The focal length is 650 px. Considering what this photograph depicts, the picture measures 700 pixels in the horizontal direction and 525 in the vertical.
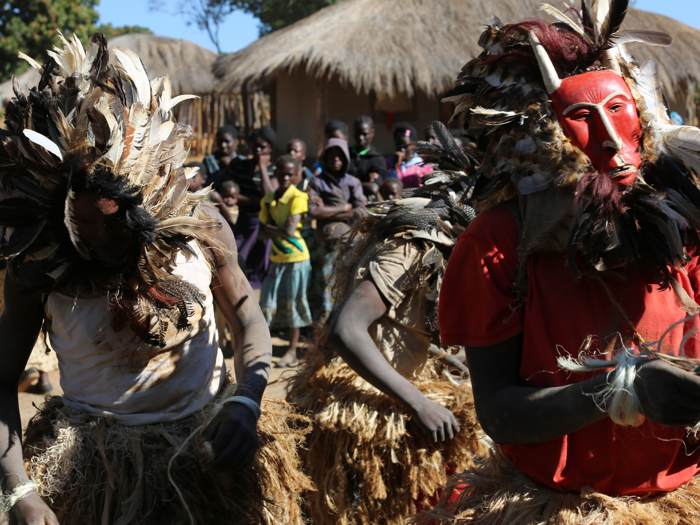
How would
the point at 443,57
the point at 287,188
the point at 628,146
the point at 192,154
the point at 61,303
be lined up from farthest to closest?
the point at 192,154
the point at 443,57
the point at 287,188
the point at 61,303
the point at 628,146

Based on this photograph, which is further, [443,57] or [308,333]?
[443,57]

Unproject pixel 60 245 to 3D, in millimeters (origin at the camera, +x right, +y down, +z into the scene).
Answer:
(-798, -47, 1763)

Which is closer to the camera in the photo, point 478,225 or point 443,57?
point 478,225

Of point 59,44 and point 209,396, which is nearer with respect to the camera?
point 209,396

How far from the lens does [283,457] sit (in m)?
2.12

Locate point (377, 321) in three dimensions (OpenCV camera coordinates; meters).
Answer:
(0.11, 0.24, 2.68)

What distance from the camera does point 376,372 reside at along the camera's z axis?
243 centimetres

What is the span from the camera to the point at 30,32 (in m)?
24.5

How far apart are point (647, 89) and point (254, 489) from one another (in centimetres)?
161

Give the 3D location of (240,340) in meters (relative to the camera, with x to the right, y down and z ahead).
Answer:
(-0.36, 0.25, 2.11)

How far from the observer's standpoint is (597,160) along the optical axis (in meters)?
1.55

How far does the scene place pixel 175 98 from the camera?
2026 millimetres

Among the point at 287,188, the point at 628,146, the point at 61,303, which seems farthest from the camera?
the point at 287,188

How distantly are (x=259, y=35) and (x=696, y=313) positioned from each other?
1475 inches

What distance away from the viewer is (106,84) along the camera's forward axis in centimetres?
184

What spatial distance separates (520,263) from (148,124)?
1085 millimetres

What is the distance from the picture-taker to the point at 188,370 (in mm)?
2027

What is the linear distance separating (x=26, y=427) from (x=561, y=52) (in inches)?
79.1

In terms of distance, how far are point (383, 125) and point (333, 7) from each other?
302cm

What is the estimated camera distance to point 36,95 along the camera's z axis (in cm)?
180

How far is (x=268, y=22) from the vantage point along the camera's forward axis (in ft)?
112

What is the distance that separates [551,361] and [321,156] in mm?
6186
